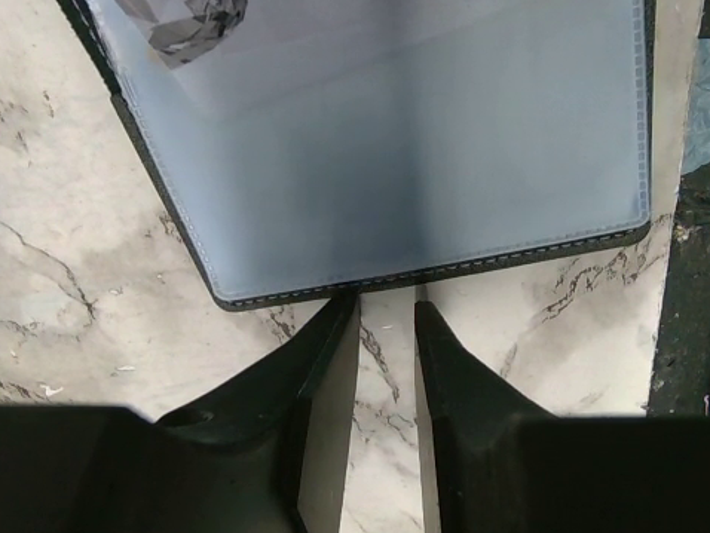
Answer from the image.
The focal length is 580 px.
How far off is the spot at pixel (652, 18) from whoever took this picture?
A) 2 in
B) 4 in
Answer: B
Estimate the distance between the camera and the spot at pixel (379, 330).
A) 12 in
B) 6 in
Answer: B
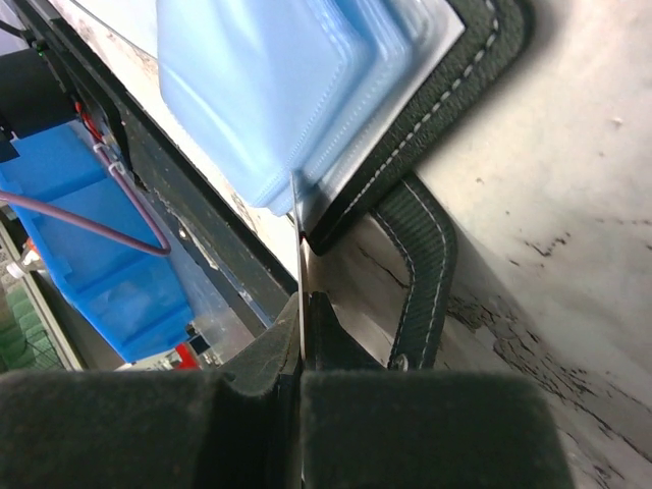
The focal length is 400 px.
How far off is the spot at pixel (271, 174) from whoever took this picture in inches? Round it.
Answer: 4 in
Estimate the distance between the camera and the spot at pixel (525, 228). Answer in inches. Round it.
Answer: 3 in
